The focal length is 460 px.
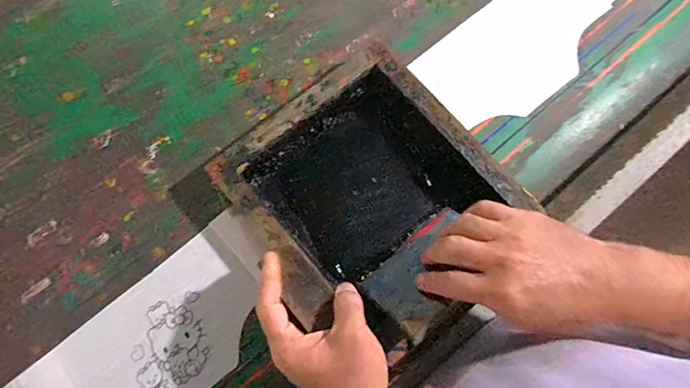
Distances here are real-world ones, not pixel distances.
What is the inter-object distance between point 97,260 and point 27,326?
94mm

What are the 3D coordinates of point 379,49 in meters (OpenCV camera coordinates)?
(0.038, -0.158, 0.505)

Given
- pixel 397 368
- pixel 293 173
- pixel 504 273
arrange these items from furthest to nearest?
pixel 293 173 > pixel 397 368 > pixel 504 273

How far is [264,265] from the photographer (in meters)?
0.421

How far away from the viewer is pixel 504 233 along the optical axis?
0.382 metres

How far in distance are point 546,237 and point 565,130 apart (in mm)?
207

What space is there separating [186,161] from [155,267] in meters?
0.124

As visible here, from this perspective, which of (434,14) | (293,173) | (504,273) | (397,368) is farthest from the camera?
(434,14)

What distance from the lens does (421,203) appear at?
51.0 cm

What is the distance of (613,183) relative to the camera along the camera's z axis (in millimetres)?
520

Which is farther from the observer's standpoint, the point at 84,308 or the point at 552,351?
the point at 84,308

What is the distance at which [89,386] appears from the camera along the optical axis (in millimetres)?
467

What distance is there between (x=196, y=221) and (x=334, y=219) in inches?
6.06

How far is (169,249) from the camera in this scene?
507 millimetres

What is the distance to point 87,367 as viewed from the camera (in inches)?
18.55

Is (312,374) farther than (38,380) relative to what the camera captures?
No

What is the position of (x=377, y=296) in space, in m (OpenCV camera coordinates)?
(0.032, 0.102, 0.460)

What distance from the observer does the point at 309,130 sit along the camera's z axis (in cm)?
52.5

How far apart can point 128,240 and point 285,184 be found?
18.3 cm

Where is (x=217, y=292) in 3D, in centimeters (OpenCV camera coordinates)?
(-13.5, 10.5, 49.1)

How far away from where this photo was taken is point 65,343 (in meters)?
0.474

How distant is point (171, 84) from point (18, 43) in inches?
7.93

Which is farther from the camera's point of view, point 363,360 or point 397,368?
point 397,368
